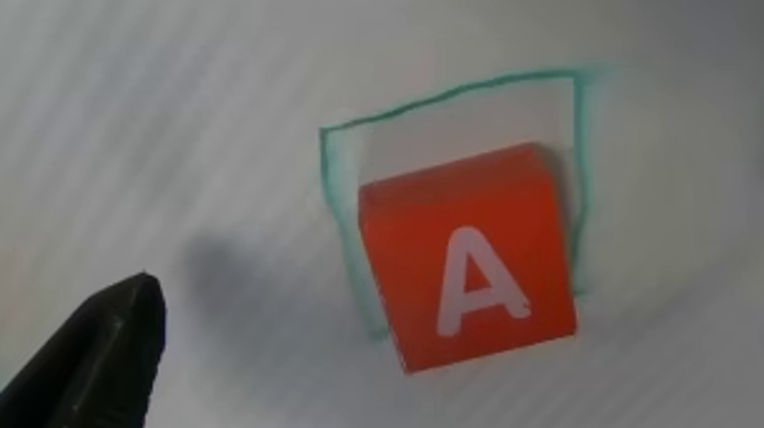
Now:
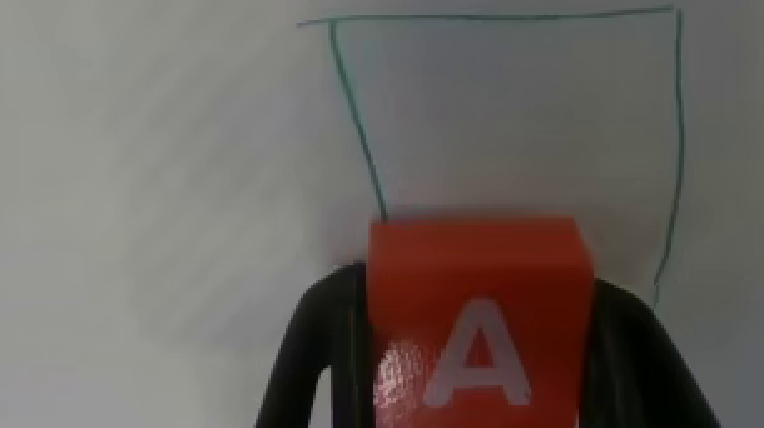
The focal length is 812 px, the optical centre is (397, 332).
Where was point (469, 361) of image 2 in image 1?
moved
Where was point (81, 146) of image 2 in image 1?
out of view
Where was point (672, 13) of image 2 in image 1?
out of view
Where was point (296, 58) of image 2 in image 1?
out of view
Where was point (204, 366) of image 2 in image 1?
out of view
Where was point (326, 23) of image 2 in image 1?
out of view
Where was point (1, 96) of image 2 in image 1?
out of view
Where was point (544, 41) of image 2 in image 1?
out of view
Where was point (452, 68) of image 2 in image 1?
out of view
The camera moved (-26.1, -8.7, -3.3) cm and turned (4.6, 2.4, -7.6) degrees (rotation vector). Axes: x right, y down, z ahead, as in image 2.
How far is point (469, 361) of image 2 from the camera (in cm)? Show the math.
Match in image 1: it moved, so can't triangulate
Depth ≈ 11.0 cm
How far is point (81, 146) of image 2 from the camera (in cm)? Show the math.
Match in image 1: out of view, so can't triangulate
Depth ≈ 11.6 cm
